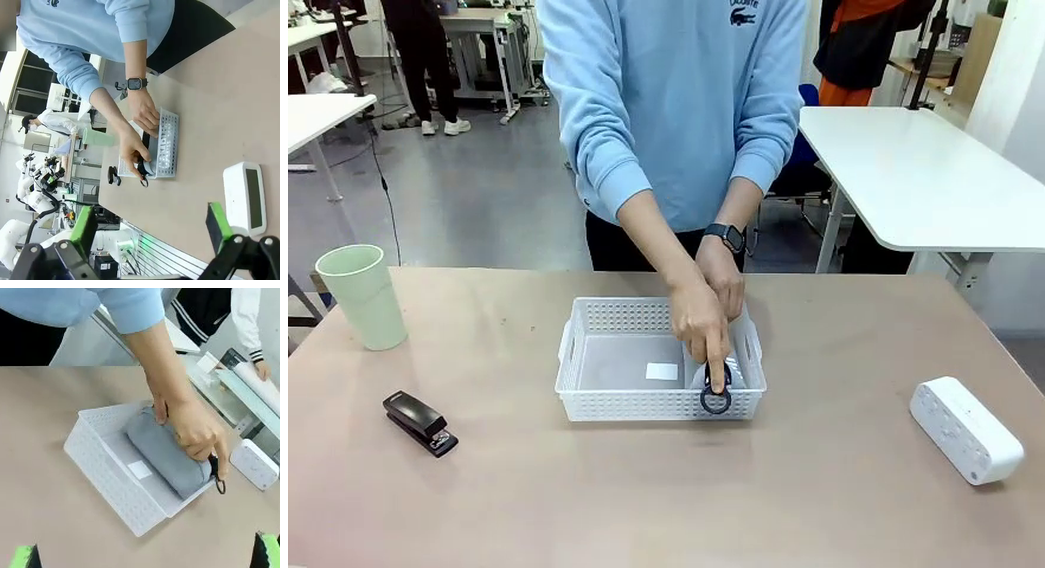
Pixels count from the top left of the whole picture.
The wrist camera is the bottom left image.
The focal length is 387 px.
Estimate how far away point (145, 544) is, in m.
0.579
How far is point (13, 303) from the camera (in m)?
0.674
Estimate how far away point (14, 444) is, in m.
0.567
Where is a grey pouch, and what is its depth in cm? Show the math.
Position in the image: (161, 458)
Endpoints: (136, 415), (205, 485)
Apparent size = √((205 - 136)² + (485 - 415)²) = 98 px
Real size ≈ 18.9 cm
Distance from the camera = focal length × real size / apparent size = 387 × 18.9 / 98 = 74.6 cm
